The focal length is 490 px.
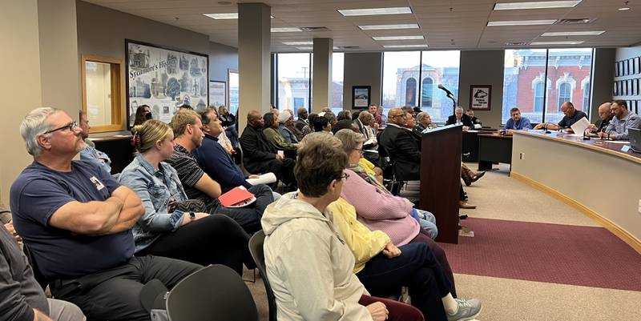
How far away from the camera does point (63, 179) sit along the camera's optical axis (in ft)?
6.66

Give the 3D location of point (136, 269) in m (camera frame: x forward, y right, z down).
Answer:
(2.14, -0.81, 0.48)

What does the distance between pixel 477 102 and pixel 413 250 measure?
13032mm

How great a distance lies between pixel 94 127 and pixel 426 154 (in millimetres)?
6141

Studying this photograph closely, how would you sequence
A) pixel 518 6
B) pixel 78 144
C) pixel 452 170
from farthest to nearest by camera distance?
1. pixel 518 6
2. pixel 452 170
3. pixel 78 144

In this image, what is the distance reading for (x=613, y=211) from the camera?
524 cm

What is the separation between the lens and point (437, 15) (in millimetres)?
8500

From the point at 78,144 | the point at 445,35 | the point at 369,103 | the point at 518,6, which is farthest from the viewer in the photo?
the point at 369,103

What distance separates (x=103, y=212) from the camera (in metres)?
1.97

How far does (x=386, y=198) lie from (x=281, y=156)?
3.46 metres

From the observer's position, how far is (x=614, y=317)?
10.1 ft

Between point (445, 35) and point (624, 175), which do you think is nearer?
point (624, 175)

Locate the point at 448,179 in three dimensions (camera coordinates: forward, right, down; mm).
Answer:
(4484, 1175, 177)

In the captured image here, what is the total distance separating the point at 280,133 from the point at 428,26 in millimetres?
4360

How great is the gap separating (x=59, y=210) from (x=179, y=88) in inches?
355

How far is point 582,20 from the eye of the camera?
8.77 meters

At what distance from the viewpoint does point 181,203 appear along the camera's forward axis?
9.23ft

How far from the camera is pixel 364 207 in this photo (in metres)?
2.87

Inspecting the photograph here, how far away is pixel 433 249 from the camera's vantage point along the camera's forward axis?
2770 mm

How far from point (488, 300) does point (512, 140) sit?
270 inches

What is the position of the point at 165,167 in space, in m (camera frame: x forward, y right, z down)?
(2.84, -0.90, 0.04)

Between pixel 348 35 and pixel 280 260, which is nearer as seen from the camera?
pixel 280 260
